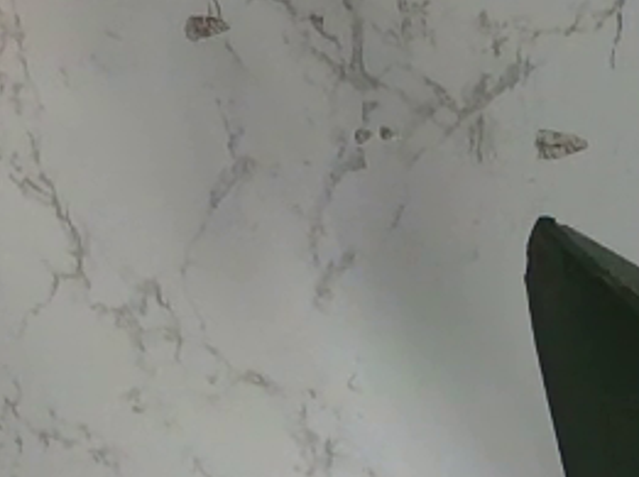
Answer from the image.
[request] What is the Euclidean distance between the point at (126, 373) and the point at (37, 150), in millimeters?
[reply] A straight line from the point at (126, 373) to the point at (37, 150) would be 62 millimeters long.
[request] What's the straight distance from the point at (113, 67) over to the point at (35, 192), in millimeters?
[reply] The distance from the point at (113, 67) to the point at (35, 192) is 40 millimeters.
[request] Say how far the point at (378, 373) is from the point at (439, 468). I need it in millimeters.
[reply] Straight-line distance, the point at (378, 373) to the point at (439, 468): 28 millimeters.
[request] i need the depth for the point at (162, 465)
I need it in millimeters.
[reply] The point at (162, 465) is at a depth of 258 millimeters.
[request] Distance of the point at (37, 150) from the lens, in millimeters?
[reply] Measured from the camera, the point at (37, 150) is 242 millimeters away.
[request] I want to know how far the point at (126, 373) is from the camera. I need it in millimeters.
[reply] The image puts the point at (126, 373) at a depth of 253 millimeters.
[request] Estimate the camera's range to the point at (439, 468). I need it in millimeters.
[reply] The range from the camera to the point at (439, 468) is 242 millimeters.
